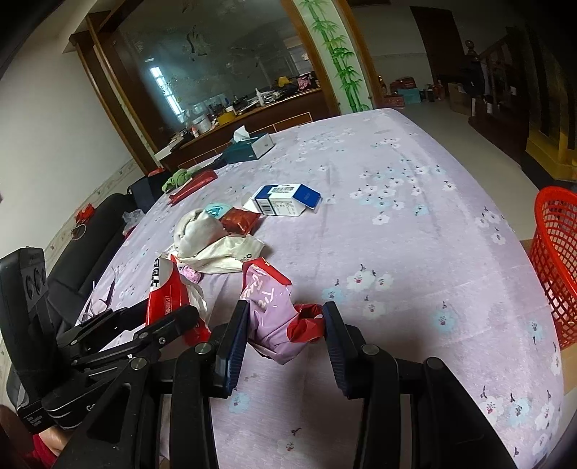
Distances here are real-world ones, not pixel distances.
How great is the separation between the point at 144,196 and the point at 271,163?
1.209 meters

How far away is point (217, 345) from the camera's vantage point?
0.266ft

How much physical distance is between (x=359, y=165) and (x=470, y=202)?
0.683 ft

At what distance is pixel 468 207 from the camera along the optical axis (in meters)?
0.192

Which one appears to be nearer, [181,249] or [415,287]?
[415,287]

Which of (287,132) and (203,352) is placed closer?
(203,352)

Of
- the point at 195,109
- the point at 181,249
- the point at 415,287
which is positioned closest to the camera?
the point at 415,287

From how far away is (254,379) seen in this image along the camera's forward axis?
166mm

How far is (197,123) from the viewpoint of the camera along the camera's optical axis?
3.735ft

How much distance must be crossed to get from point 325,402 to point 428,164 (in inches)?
13.99

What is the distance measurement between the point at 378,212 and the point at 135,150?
1.861m

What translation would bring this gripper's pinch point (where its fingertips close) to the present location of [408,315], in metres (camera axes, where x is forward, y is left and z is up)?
(0.027, -0.100, -0.018)

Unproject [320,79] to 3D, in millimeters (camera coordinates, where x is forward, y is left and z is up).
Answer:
(855, -177, 846)

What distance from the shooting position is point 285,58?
3.664 ft

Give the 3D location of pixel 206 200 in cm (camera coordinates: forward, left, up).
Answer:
(51.2, 19.2, 11.9)

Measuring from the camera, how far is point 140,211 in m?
1.245

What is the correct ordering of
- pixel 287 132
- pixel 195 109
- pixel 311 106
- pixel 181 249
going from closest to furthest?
pixel 181 249 < pixel 287 132 < pixel 311 106 < pixel 195 109

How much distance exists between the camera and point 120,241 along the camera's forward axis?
1.192m

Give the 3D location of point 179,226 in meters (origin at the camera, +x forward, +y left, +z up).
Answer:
(0.249, 0.128, 0.028)

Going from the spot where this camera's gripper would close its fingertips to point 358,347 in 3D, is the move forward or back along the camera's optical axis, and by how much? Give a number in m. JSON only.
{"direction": "back", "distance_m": 0.051}

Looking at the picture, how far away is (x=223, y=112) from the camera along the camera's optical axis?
112.2 cm

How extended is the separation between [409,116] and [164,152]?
3.186 metres

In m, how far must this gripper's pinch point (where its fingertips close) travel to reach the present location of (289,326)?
0.027

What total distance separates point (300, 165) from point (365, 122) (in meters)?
0.284

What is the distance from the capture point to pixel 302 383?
152 mm

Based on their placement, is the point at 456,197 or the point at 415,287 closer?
the point at 415,287

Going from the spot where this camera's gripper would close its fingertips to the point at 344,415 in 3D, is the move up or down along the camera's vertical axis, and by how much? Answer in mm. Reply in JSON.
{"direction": "down", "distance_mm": 81}
